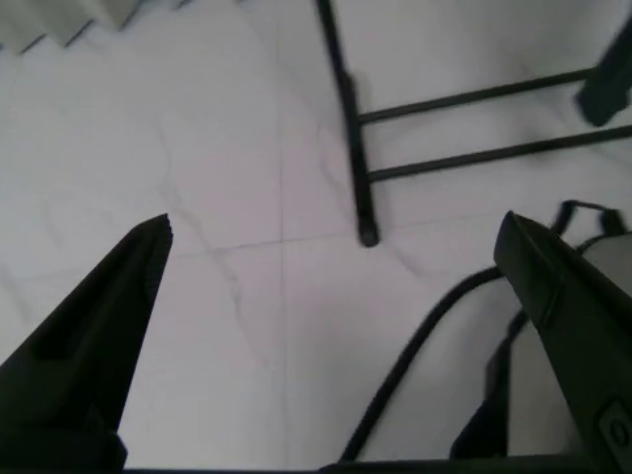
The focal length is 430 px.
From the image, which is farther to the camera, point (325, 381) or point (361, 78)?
point (361, 78)

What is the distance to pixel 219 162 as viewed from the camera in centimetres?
93.1

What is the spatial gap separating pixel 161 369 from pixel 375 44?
32.57 inches

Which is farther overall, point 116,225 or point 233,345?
point 116,225

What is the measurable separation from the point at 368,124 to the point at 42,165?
0.797 meters

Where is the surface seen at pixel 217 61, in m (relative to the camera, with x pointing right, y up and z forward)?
(-0.246, 0.441, 1.065)

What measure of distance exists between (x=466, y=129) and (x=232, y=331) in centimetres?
58.6

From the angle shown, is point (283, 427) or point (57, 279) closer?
point (283, 427)

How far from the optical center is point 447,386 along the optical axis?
670 mm

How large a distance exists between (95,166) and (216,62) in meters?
0.390

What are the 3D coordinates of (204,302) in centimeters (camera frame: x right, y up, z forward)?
(-21.0, -12.3, 80.0)

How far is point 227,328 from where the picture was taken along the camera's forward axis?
0.771 metres

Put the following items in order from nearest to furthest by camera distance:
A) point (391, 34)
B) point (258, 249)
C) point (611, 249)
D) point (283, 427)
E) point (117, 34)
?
1. point (611, 249)
2. point (283, 427)
3. point (258, 249)
4. point (391, 34)
5. point (117, 34)

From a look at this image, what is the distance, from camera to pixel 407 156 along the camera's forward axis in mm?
845

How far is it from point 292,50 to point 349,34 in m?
0.138

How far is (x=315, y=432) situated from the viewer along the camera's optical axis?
26.55 inches

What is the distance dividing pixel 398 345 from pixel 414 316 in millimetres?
55

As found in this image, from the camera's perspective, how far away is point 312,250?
0.803 metres

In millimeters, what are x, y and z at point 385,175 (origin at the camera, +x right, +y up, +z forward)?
(131, 117, 828)

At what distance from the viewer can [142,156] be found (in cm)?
98.1

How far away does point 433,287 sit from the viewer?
73.3cm

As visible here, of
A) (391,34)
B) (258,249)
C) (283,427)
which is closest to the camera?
(283,427)

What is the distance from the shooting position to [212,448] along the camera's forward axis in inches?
27.24
